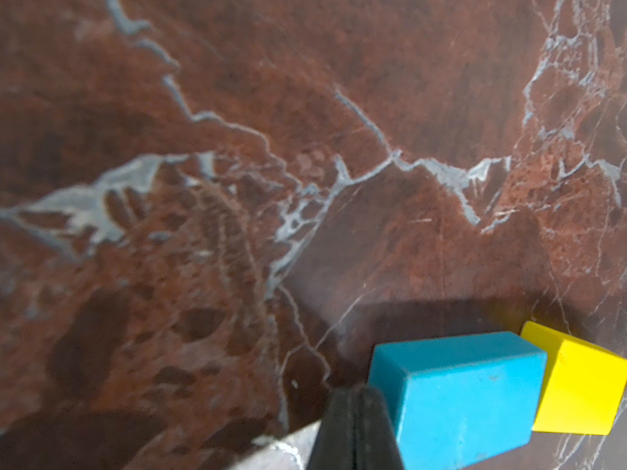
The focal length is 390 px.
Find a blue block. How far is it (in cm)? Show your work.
Position in the image: (461, 386)
Opposite edges: (446, 337), (491, 456)
Apparent size = √((491 − 446)² + (456 − 337)²) = 127 px
Actual size ≈ 3.5 cm
Distance from the camera = focal length × actual size / apparent size = 390 × 3.5 / 127 = 10.7 cm
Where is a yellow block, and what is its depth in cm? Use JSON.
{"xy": [585, 373], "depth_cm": 13.9}
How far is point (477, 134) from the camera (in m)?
0.114
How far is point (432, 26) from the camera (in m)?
0.099
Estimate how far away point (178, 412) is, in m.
0.080
